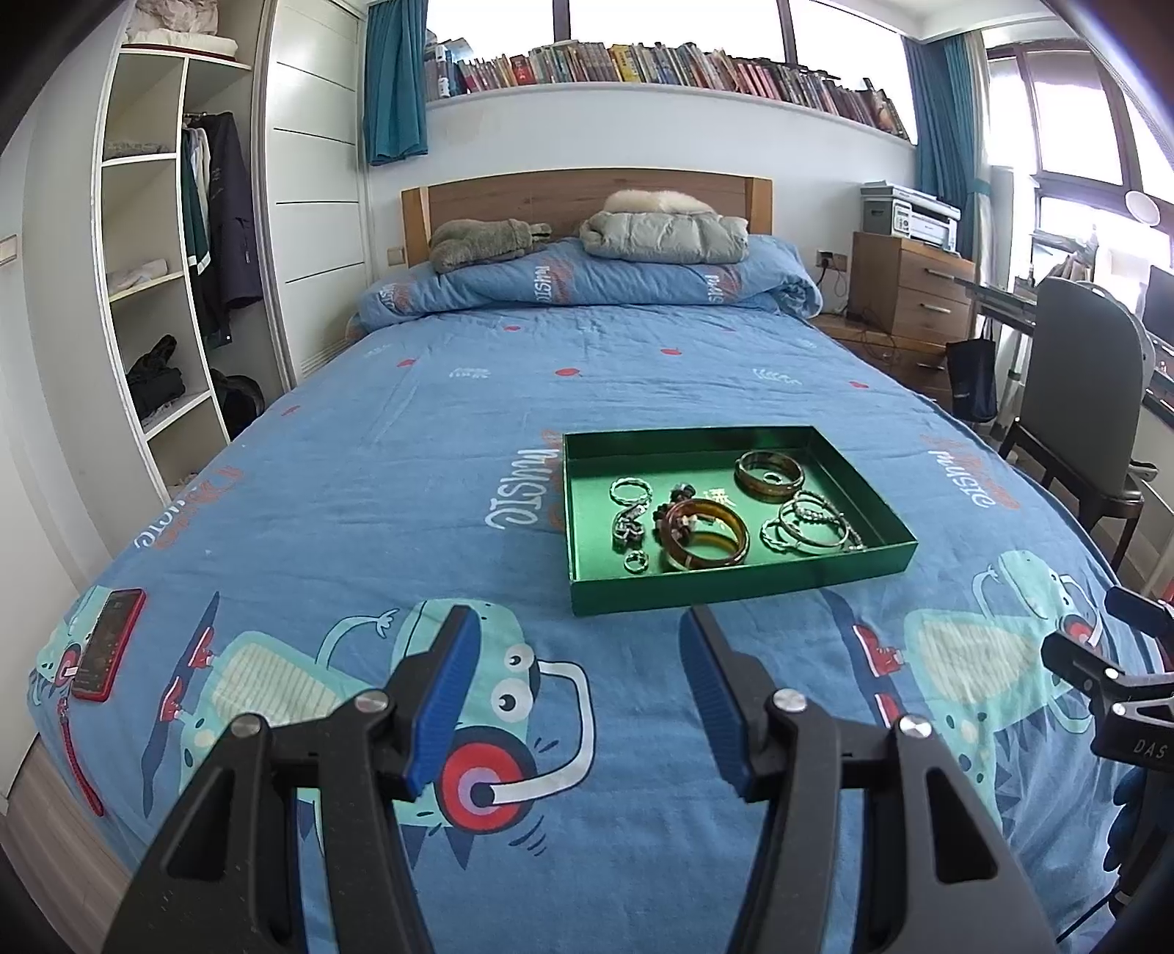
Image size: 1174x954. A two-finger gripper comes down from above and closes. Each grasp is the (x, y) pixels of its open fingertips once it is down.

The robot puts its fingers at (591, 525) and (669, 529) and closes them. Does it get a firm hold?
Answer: No

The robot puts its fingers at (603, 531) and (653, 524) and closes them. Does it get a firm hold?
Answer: Yes

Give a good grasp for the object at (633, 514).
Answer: [[610, 549], [648, 513]]

